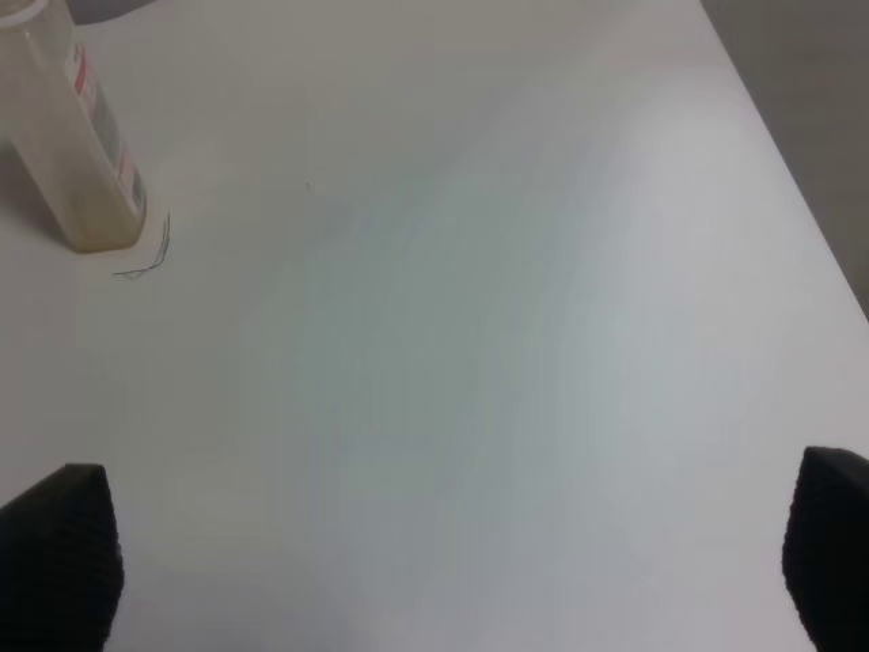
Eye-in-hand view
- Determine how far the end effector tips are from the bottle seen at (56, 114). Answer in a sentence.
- The bottle seen at (56, 114) sits 14.2 inches from the gripper's fingertips.
